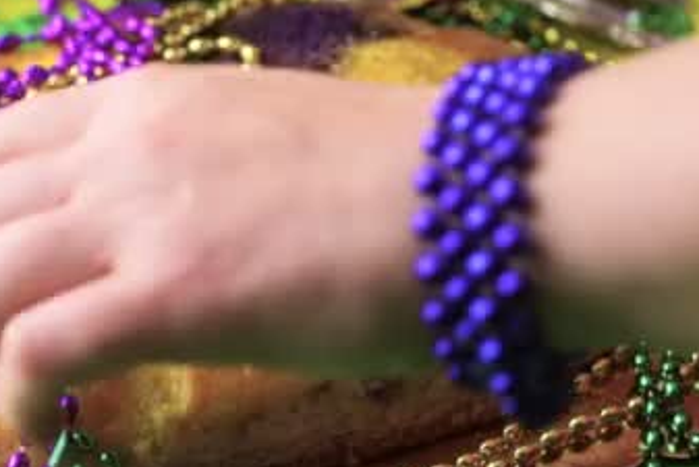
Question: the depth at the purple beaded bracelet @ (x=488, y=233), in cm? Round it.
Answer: 38 cm

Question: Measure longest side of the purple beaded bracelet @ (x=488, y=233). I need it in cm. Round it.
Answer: 7 cm

